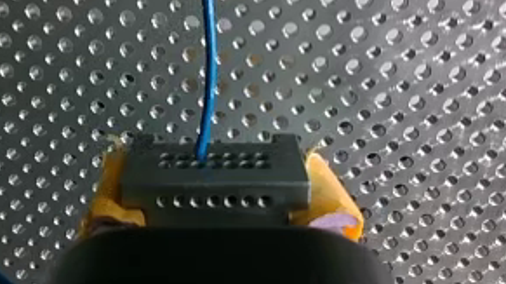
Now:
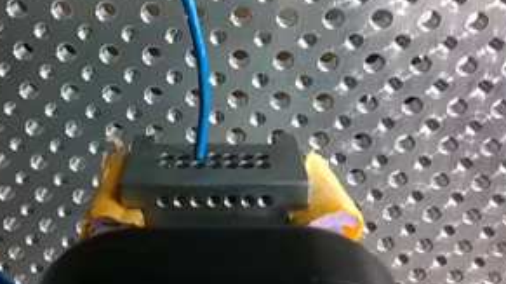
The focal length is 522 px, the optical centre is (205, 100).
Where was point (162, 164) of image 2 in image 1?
on the gripper
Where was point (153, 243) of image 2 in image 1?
on the gripper
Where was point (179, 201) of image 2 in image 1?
moved
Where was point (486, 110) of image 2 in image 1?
[441, 250]
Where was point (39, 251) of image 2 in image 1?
out of view
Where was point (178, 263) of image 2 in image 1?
on the gripper
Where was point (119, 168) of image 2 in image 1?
on the gripper
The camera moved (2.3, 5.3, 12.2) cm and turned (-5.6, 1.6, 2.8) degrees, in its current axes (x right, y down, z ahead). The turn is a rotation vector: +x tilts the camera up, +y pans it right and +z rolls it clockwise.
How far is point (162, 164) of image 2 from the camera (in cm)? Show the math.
In image 1: it moves with the camera, so can't triangulate
Estimated depth ≈ 12.2 cm
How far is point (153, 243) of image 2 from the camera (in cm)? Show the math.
In image 1: it moves with the camera, so can't triangulate
Estimated depth ≈ 8.4 cm
